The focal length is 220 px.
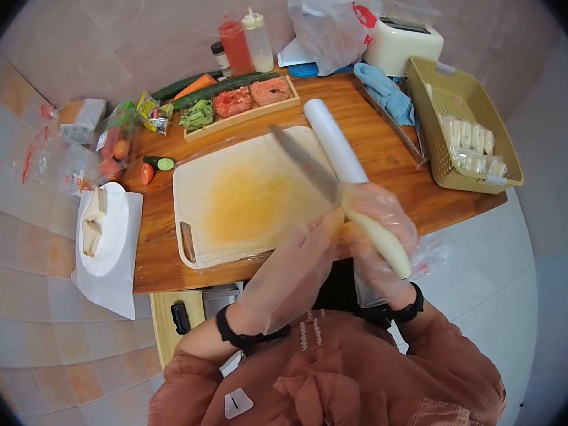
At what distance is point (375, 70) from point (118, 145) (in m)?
0.69

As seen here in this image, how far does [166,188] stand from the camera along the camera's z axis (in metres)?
0.45

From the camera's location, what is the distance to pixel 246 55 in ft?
1.48

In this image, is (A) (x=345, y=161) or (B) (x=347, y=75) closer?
(A) (x=345, y=161)

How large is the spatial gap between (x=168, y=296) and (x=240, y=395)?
0.61m

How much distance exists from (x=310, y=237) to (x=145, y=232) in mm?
406

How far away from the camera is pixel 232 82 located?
479 mm

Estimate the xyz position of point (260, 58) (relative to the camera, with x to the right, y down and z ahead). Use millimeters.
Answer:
(-64, -419, 484)

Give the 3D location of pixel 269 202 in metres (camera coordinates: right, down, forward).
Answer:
(-0.026, -0.020, 0.402)

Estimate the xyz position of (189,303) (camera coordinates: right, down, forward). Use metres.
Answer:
(-0.321, 0.304, 0.648)

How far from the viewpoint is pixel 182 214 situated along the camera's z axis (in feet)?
1.38

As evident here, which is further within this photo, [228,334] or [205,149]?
[205,149]

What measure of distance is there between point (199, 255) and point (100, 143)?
447 millimetres

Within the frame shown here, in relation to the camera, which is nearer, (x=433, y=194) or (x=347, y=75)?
(x=433, y=194)

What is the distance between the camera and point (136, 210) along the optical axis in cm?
42.5

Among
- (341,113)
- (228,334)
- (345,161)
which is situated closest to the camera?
(228,334)

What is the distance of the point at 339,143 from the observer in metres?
0.38

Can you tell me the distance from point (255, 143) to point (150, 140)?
0.35 meters

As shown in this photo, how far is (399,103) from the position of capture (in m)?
0.41

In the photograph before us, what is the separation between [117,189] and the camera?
1.473 ft

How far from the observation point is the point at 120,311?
366 millimetres

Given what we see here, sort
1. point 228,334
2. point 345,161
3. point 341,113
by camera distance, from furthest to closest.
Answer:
point 341,113 > point 345,161 > point 228,334

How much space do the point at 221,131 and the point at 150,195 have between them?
0.23 metres
